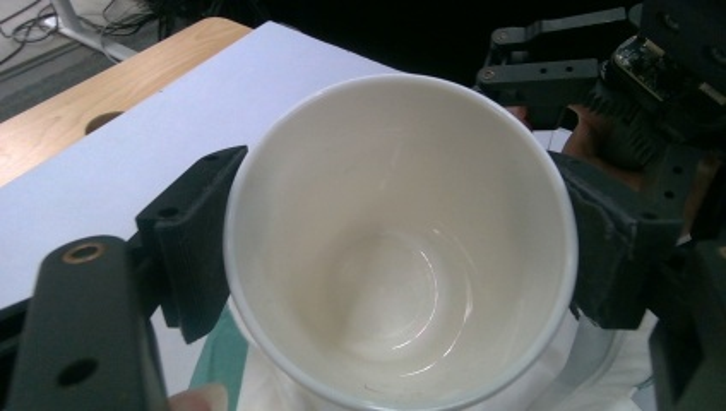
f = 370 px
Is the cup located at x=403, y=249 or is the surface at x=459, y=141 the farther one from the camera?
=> the cup located at x=403, y=249
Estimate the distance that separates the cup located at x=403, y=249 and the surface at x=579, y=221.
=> 5.9 cm
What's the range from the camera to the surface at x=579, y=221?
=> 8.2 cm
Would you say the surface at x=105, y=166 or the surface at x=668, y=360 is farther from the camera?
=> the surface at x=105, y=166
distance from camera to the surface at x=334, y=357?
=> 10.2 cm
